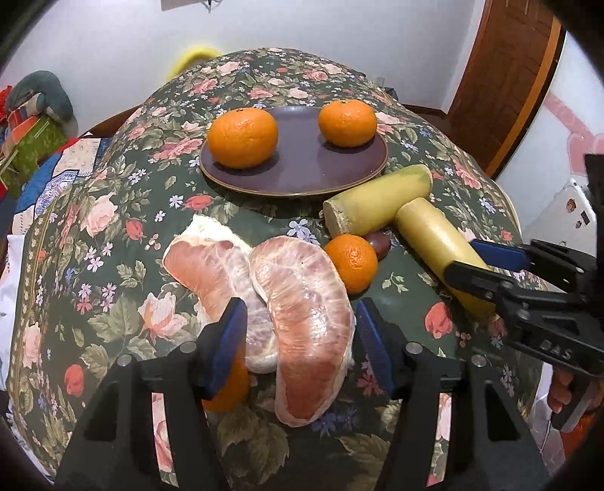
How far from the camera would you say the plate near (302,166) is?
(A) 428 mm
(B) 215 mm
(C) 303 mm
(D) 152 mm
B
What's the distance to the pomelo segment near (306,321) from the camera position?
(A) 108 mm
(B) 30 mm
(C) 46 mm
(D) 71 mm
A
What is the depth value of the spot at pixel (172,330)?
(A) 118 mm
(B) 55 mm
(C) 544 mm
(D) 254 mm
A
